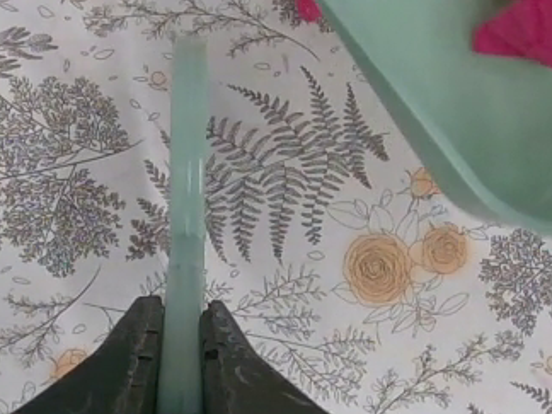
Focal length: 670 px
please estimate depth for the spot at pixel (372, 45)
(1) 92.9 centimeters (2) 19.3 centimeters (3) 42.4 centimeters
(2)
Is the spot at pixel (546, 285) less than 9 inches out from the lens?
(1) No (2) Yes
(1)
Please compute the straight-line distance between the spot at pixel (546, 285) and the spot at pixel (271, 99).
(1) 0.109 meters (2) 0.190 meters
(2)
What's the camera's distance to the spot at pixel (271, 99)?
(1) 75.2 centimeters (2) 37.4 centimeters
(2)
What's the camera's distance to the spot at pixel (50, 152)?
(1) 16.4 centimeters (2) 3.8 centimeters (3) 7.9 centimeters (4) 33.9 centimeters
(4)
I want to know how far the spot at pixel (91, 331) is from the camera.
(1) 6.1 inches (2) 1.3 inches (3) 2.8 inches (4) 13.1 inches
(4)
